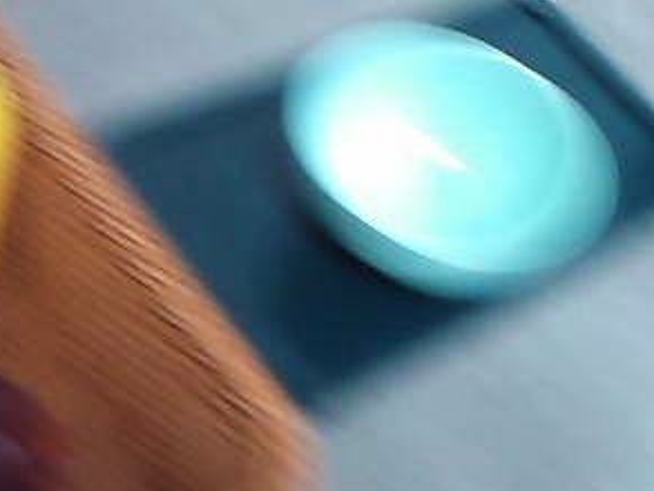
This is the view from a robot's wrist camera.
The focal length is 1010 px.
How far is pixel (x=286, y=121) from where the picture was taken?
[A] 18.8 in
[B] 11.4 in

[A]

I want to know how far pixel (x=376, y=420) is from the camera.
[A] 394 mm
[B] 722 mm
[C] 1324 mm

[A]

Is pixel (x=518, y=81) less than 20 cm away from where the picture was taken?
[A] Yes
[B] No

[B]

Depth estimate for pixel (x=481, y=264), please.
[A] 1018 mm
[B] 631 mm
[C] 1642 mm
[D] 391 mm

[D]

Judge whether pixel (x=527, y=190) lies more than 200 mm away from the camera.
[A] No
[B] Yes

[B]

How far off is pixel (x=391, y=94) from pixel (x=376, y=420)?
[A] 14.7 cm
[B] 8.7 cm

[A]

